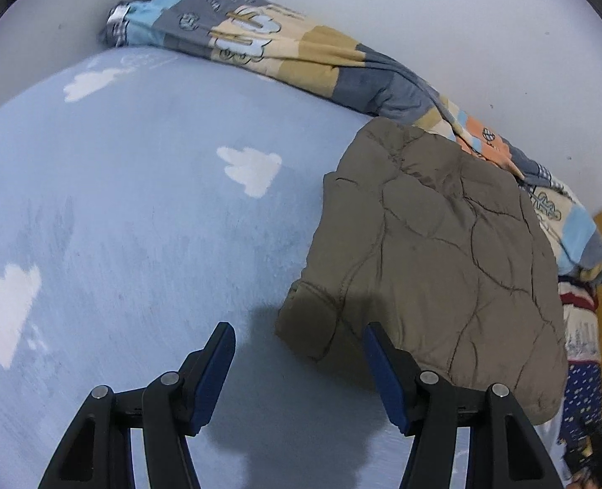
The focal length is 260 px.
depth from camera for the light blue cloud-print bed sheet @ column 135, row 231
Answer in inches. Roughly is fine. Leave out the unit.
7
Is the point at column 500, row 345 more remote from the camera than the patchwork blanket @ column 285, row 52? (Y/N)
N
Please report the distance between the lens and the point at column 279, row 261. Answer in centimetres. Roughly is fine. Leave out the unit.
22
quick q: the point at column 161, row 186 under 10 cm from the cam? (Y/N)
N
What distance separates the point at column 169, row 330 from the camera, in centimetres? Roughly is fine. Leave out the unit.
15
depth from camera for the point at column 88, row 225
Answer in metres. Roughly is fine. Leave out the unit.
0.17
